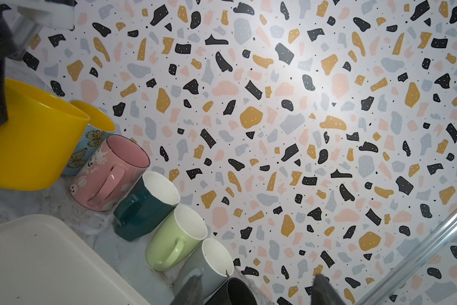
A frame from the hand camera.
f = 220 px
Which way sideways should the handle at 118,171 move so that it sits halfway across the photo horizontally?
right
What horizontal direction, left or right, takes the yellow mug at 15,157 to the white mug at 213,252 in this picture?
right
Does the white mug at 213,252 need to move down or up in the image so that it reaches the yellow mug at 15,157?
up
When the white mug at 213,252 is moved to the handle at 118,171, is the motion up or down in the image?
up
Benchmarked against the white mug at 213,252, is the yellow mug at 15,157 farther or closer from the viewer's standpoint?
closer
